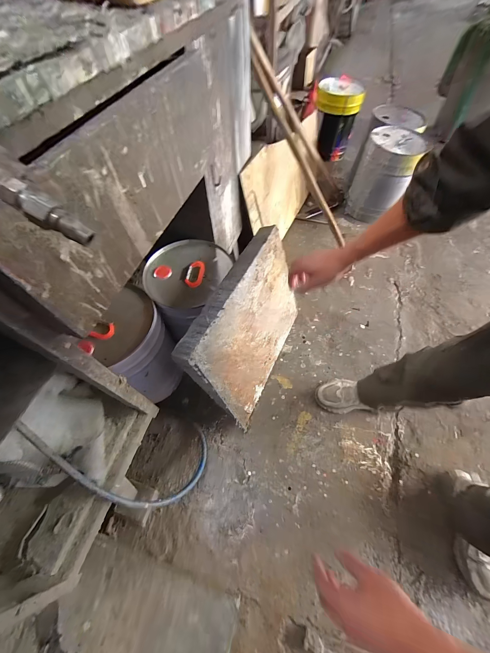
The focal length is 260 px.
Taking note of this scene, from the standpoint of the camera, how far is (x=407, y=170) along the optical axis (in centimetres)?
109.5

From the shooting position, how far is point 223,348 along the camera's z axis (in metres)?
0.636

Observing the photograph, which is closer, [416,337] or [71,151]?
[71,151]

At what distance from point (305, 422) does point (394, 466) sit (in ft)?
0.958

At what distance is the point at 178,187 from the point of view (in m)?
0.468

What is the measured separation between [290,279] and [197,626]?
0.815 m

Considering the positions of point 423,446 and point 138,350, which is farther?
point 423,446

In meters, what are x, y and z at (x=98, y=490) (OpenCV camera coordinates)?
(-0.305, 0.343, 0.534)

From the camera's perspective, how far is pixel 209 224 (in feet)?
2.564

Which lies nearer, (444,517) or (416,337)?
(444,517)

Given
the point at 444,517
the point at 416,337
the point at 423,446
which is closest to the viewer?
the point at 444,517

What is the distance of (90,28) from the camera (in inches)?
11.12

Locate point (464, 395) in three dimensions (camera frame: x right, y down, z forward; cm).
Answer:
(40.0, 12.7, 46.7)

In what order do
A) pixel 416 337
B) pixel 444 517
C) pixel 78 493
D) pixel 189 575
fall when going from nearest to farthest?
pixel 78 493 → pixel 189 575 → pixel 444 517 → pixel 416 337

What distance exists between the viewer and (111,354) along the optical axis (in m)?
0.641

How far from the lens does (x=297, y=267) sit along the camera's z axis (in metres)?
0.529

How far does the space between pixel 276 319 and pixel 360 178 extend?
2.746 ft

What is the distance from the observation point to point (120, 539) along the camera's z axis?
67.0 cm

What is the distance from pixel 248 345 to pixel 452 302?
3.089 ft

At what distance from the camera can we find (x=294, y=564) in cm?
67.7

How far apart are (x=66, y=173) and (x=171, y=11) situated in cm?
33.4

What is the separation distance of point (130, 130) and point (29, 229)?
19.5 centimetres

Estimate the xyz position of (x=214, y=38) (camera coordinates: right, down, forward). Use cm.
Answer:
(-6.2, -58.7, 52.2)
